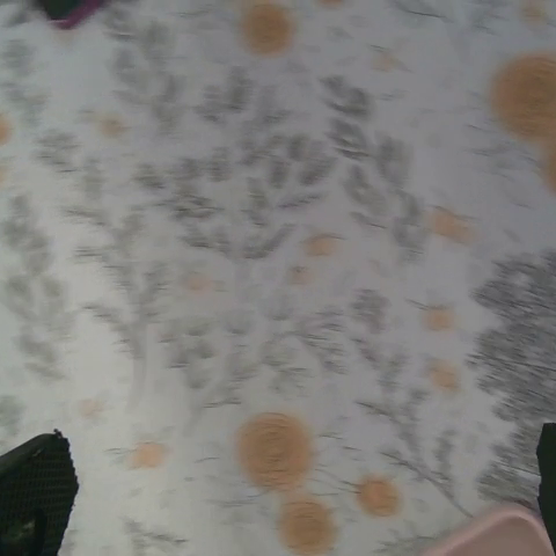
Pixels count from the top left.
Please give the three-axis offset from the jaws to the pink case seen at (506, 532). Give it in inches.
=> right: 3.7 in, down: 5.4 in, forward: 3.6 in
